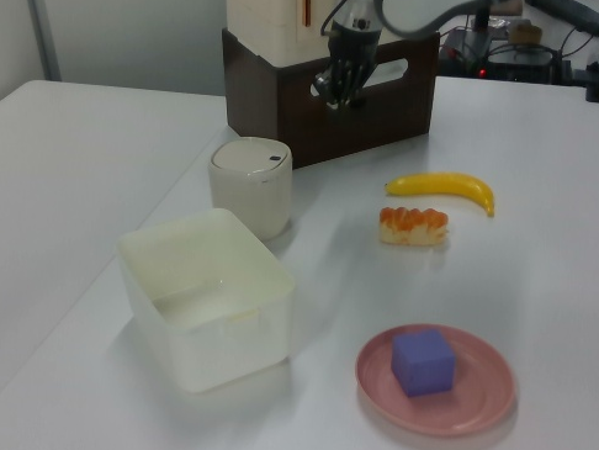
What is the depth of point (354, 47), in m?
1.118
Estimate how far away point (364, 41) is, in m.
1.109
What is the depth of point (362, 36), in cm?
110.3
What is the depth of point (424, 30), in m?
0.957
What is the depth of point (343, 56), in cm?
113.5
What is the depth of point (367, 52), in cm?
112.7
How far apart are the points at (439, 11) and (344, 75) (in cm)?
25.7
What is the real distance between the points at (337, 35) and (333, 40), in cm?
1.4
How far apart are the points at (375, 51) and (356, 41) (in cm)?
4.4
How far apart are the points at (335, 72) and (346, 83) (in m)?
0.035
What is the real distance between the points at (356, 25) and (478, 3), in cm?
21.1
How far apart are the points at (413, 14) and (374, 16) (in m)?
0.142
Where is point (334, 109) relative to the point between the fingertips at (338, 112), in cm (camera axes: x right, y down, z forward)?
-0.9, -0.2, -1.9
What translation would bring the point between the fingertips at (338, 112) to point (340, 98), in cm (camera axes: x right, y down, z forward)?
-0.3, -1.5, -4.4
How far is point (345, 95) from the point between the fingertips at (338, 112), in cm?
4.7
